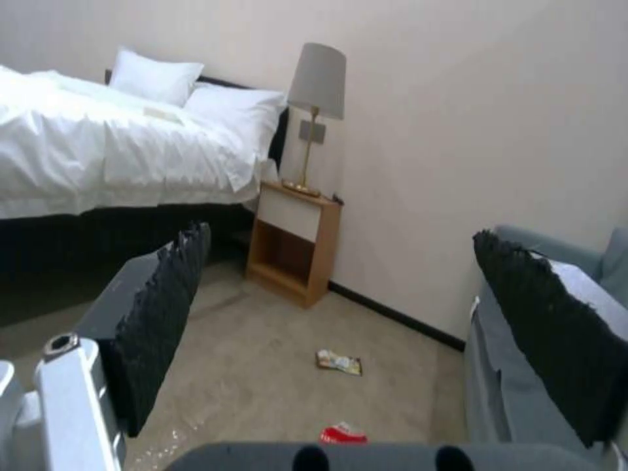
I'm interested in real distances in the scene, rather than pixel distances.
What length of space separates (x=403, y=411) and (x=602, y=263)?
1.008m

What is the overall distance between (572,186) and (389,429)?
1.279 meters

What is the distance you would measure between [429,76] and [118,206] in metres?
1.572

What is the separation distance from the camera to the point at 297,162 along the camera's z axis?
6.826 feet

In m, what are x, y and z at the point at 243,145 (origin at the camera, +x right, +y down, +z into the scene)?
(-0.341, -0.327, 1.527)

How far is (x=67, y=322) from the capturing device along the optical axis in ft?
3.417

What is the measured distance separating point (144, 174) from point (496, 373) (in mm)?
1152

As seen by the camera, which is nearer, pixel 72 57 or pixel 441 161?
pixel 441 161

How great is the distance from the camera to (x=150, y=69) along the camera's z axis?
2.181m

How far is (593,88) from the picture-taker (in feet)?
4.811

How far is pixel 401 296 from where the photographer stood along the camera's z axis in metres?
1.861

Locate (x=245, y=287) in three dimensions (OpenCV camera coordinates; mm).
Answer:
(-363, 202, 1685)

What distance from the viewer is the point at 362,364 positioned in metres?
1.368

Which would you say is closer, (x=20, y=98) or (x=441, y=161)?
(x=20, y=98)

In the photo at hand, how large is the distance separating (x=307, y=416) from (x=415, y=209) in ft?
3.766

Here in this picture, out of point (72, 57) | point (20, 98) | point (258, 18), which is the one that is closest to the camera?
point (20, 98)

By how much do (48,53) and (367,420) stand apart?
3713 mm

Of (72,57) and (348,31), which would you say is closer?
(348,31)

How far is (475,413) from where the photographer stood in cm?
96.0

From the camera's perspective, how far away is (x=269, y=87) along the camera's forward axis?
6.982ft

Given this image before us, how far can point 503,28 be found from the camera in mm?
1586

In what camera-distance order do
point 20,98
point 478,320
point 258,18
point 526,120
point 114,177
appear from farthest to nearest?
1. point 258,18
2. point 526,120
3. point 478,320
4. point 114,177
5. point 20,98

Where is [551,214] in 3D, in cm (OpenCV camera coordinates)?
(117.4, -8.0, 156.2)
